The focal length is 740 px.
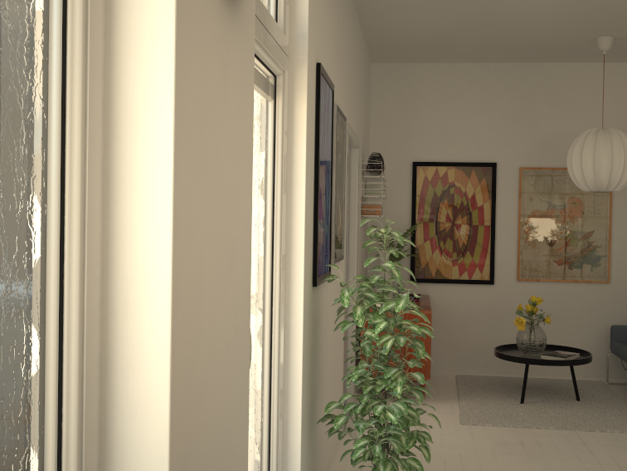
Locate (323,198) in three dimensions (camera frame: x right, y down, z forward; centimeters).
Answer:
(5, -18, 348)

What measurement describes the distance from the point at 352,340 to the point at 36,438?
174 inches

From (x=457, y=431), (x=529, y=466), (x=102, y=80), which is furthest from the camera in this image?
(x=457, y=431)

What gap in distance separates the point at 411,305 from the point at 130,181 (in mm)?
1923

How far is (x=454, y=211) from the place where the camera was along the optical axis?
6818 mm

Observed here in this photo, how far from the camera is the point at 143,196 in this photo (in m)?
1.43

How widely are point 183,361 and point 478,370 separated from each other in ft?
18.7

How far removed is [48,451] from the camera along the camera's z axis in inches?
52.0

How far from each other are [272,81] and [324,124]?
0.61 m

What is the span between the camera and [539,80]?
671 cm

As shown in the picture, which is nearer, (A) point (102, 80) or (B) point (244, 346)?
(A) point (102, 80)

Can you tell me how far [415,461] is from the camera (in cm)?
318

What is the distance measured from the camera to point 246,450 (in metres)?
2.07

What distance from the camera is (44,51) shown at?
1.28 metres

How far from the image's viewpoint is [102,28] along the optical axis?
4.65 feet

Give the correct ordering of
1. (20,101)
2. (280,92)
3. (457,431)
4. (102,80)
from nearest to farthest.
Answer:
1. (20,101)
2. (102,80)
3. (280,92)
4. (457,431)

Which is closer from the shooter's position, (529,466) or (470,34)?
(529,466)

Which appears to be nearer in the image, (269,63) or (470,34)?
(269,63)

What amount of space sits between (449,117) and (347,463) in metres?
3.69

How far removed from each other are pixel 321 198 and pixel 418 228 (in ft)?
11.7

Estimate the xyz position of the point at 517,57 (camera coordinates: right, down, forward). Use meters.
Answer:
(1.84, -1.60, 6.53)

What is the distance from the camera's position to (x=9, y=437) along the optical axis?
1196 mm

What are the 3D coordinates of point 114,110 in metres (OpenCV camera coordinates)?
(-0.38, -0.24, 1.43)
